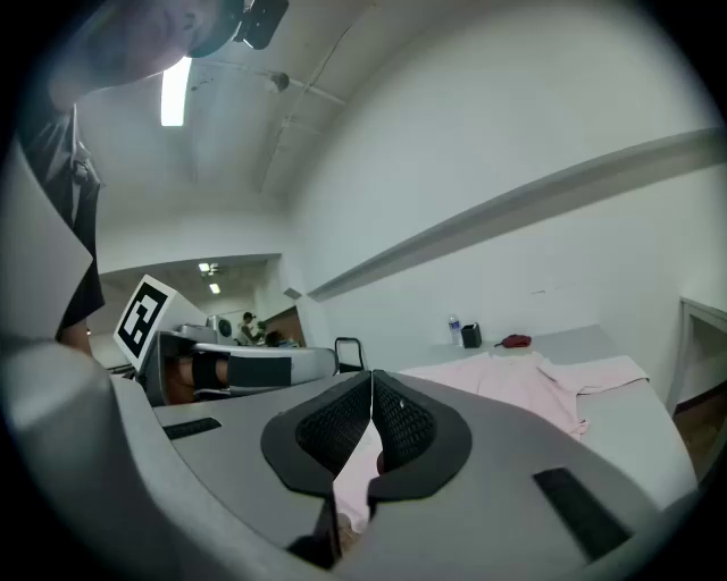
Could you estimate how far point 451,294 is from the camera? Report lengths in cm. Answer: 101.4
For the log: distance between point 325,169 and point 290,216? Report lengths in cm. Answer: 106.6
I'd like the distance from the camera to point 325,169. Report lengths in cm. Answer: 153.3
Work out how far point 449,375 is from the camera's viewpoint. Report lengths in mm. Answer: 699
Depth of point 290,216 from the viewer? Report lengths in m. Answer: 2.307
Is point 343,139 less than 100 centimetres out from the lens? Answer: nope
